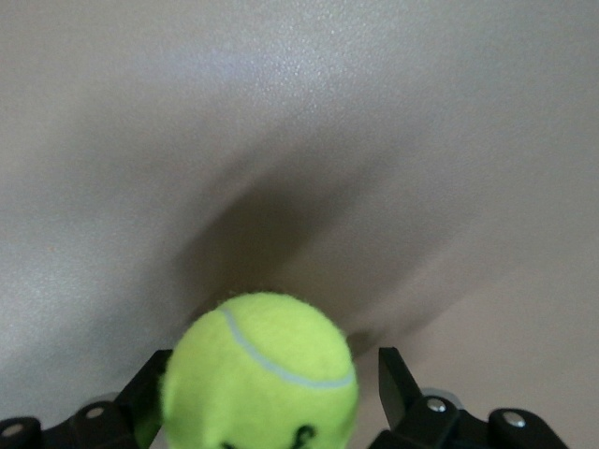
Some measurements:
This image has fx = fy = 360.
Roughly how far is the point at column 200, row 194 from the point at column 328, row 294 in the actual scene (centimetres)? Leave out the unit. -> 7.0
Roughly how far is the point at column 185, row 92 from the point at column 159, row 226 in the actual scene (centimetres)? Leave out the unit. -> 5.3
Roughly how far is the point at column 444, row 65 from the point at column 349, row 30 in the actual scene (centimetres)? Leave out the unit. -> 3.9
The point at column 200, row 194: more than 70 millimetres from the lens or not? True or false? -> true
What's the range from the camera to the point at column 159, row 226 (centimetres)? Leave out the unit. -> 14.6
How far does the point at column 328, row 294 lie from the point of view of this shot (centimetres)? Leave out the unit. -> 16.1
